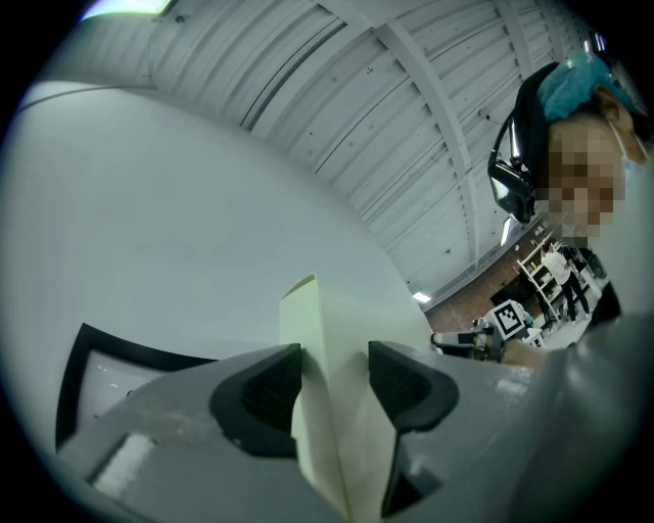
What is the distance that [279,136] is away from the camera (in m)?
0.963

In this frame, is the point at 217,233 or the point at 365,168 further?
the point at 365,168

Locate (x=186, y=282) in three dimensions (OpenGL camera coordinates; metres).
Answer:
(-0.167, -0.021, -0.140)

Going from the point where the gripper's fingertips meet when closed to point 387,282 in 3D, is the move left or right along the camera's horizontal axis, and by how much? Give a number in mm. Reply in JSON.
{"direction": "right", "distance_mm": 234}

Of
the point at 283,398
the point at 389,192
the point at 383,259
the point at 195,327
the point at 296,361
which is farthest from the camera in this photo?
the point at 389,192

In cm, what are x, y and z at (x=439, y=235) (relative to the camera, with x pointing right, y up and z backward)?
(190.8, 51.3, -233.5)

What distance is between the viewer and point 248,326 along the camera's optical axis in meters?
0.166

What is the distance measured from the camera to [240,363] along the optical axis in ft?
0.221

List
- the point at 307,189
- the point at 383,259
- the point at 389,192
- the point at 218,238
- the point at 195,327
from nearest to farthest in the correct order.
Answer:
the point at 195,327, the point at 218,238, the point at 307,189, the point at 383,259, the point at 389,192

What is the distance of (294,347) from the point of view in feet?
0.332

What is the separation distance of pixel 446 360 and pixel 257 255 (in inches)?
10.58

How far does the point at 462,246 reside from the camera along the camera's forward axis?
283.0 centimetres

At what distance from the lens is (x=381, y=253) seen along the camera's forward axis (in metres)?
0.876

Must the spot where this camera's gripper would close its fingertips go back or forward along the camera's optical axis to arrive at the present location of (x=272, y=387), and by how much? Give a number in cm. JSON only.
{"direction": "back", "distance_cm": 4.2}

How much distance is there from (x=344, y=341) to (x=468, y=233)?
3.793 m

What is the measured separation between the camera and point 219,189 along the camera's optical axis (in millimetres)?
277

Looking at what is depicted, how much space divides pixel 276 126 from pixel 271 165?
0.692m

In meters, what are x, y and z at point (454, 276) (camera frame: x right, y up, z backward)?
(3.640, -0.338, -3.816)

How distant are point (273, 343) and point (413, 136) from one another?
1.865 m

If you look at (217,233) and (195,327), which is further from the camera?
(217,233)

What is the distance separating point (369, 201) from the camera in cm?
159.5

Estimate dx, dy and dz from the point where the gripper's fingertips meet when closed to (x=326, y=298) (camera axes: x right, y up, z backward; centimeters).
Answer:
(-1.1, 2.7, -1.0)

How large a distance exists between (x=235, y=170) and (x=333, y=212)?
1.588 ft

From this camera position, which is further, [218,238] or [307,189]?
[307,189]

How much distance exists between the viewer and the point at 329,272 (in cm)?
37.2

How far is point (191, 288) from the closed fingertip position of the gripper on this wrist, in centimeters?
17.2

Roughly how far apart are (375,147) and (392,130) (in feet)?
0.767
